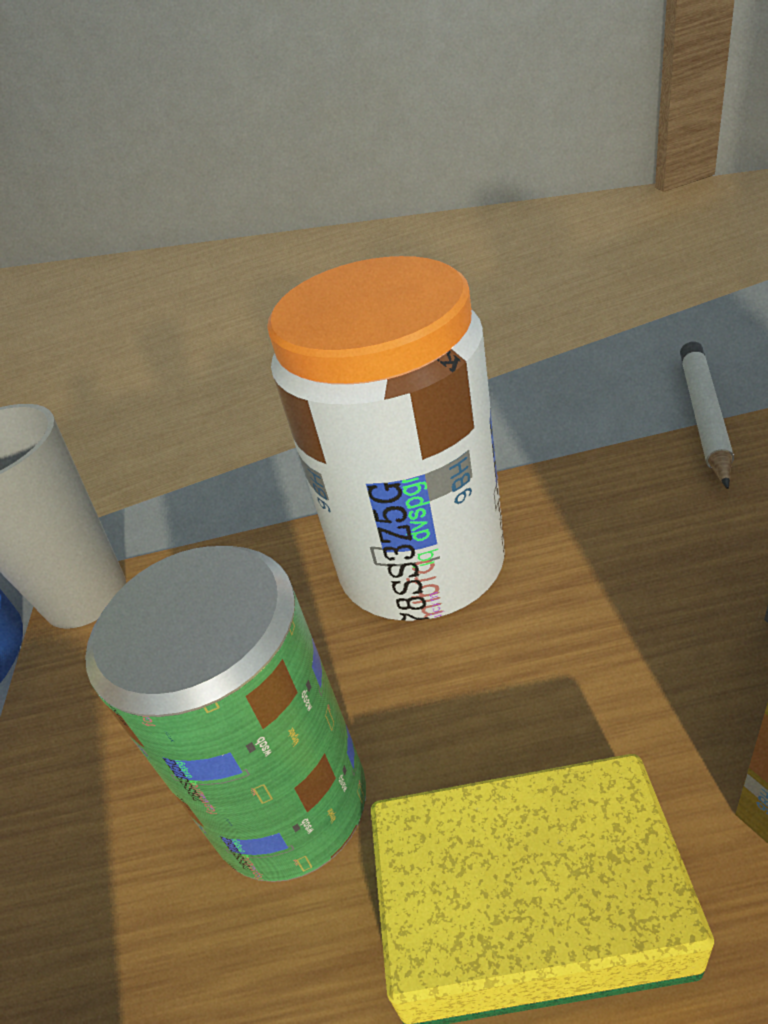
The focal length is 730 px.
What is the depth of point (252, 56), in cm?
264.9
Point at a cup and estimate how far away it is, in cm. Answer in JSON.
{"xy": [51, 523], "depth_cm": 35.7}
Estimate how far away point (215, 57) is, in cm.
266.9
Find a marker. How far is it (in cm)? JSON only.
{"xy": [707, 412], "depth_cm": 42.1}
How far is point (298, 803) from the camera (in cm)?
24.8
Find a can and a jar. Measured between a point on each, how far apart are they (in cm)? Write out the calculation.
Can: pixel (232, 707), depth ~ 20.7 cm
Jar: pixel (394, 431), depth ~ 28.1 cm
Offset in the image plane ~ 9.8 cm
Depth offset = 28.1 - 20.7 = 7.4 cm
Straight-line distance = sqrt(offset in the image plane**2 + depth offset**2) = sqrt(9.8**2 + 7.4**2) = 12.3 cm
